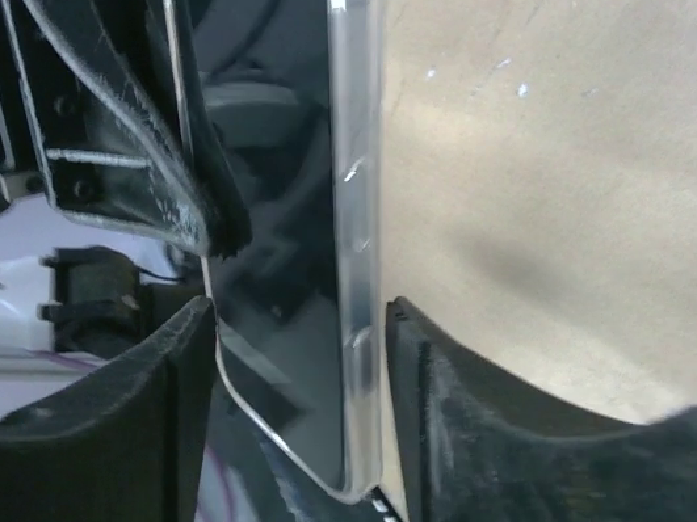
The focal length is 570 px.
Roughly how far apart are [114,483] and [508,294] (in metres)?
0.24

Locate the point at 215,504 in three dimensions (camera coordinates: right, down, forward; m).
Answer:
(-0.116, 0.213, 0.494)

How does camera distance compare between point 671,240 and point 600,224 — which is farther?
point 600,224

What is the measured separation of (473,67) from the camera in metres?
0.31

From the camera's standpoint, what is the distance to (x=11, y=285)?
0.42m

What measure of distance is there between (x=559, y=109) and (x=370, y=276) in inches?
6.93

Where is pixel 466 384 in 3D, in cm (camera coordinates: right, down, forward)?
(1.8, 1.9, 8.9)

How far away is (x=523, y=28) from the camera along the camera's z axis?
28.8 cm

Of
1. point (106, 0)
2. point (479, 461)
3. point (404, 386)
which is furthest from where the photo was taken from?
point (106, 0)

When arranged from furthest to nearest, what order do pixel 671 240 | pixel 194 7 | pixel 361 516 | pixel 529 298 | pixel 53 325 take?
pixel 53 325 > pixel 361 516 > pixel 529 298 > pixel 671 240 > pixel 194 7

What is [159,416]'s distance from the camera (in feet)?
0.28

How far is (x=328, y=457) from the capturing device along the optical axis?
16.2cm

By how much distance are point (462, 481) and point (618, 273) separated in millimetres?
188

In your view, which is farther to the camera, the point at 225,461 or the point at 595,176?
the point at 225,461

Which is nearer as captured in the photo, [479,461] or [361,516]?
[479,461]

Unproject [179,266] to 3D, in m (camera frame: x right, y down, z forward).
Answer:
(-0.180, 0.006, 0.593)

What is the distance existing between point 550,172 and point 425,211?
81 mm

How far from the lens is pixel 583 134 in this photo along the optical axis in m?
0.26

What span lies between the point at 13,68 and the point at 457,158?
0.22 metres

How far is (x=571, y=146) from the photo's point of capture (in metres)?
0.26

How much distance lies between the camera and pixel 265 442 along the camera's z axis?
1.440ft

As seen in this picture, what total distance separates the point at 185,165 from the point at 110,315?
31.3cm

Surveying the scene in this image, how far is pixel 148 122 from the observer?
6.55 inches
